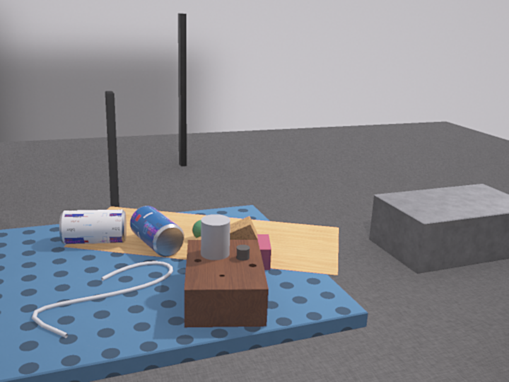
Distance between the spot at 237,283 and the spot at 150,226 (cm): 28.8 cm
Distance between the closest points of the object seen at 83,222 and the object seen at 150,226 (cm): 0.8 cm
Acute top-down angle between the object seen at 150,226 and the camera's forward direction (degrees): 35°
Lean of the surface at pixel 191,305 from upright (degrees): 0°
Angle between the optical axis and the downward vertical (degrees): 71°
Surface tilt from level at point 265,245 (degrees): 0°
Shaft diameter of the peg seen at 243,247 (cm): 2.2 cm
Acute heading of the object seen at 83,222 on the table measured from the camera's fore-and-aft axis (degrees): 81°
